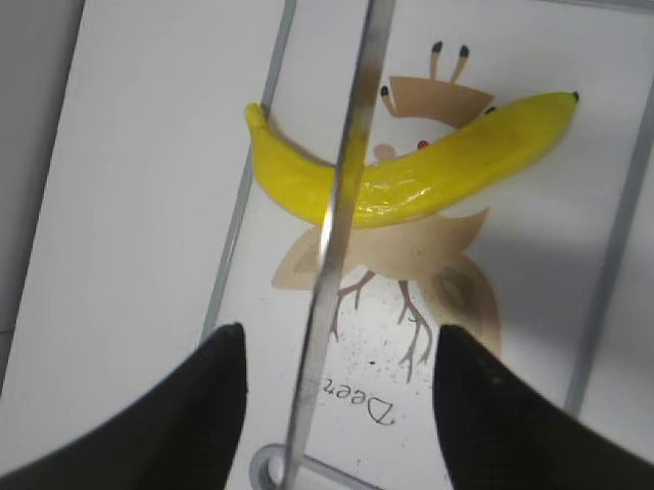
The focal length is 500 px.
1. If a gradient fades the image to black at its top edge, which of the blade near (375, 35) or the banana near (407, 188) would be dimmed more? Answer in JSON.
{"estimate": "the blade"}
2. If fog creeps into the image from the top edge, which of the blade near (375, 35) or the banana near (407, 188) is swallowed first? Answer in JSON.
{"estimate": "the blade"}
